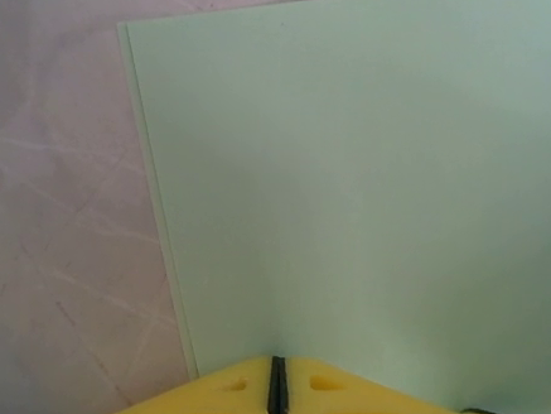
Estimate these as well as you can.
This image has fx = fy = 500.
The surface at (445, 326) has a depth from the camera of 11 centimetres.
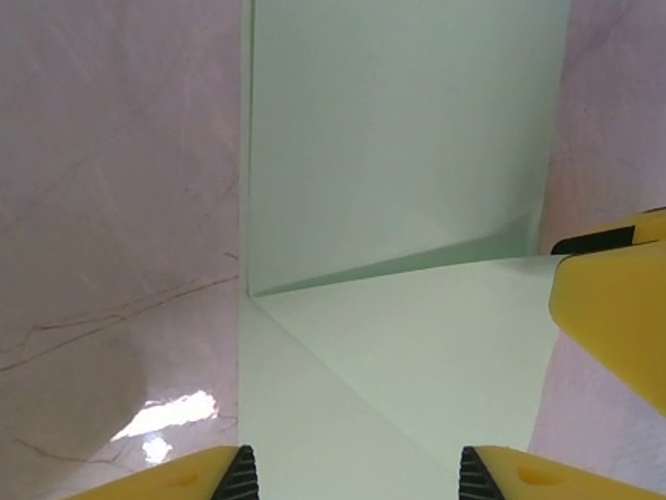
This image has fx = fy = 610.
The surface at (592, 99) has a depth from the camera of 17 centimetres.
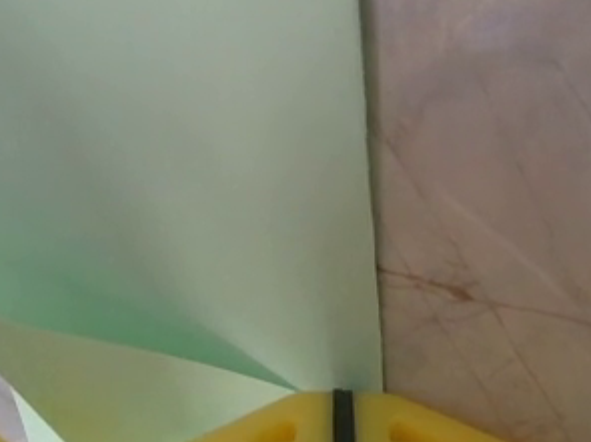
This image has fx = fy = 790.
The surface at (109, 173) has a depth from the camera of 11 centimetres.
